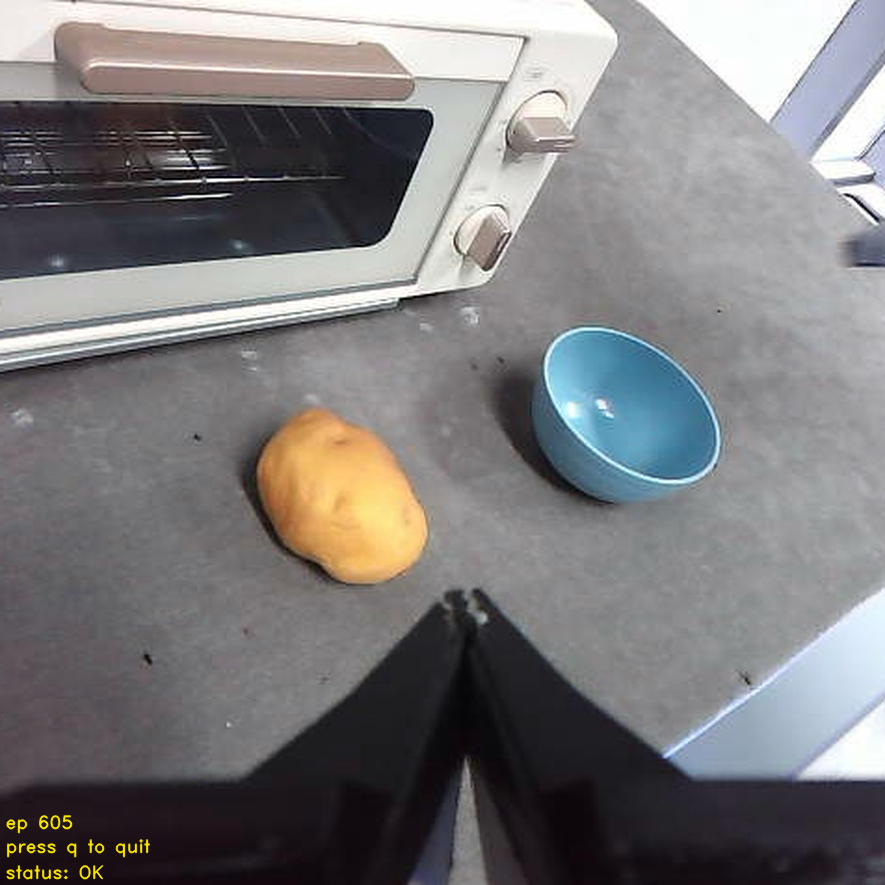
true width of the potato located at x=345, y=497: 3 inches
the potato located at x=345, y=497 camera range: 15 inches
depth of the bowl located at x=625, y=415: 22 inches
